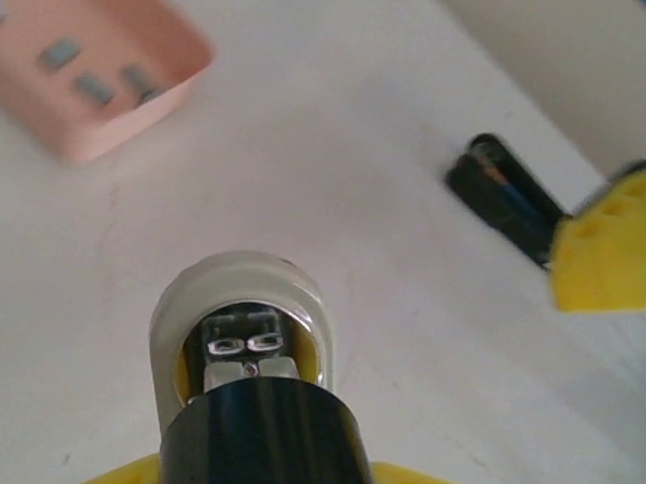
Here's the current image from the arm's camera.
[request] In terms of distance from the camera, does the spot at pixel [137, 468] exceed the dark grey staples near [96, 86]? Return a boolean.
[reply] false
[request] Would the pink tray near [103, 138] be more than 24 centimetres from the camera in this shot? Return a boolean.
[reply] true
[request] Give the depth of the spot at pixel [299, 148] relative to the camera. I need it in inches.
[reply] 17.5 inches
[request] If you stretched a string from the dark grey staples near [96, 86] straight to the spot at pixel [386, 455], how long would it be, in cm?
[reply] 29.6 centimetres
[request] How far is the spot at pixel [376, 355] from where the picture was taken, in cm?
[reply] 37.4 centimetres
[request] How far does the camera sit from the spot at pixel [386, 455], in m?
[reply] 0.338 metres
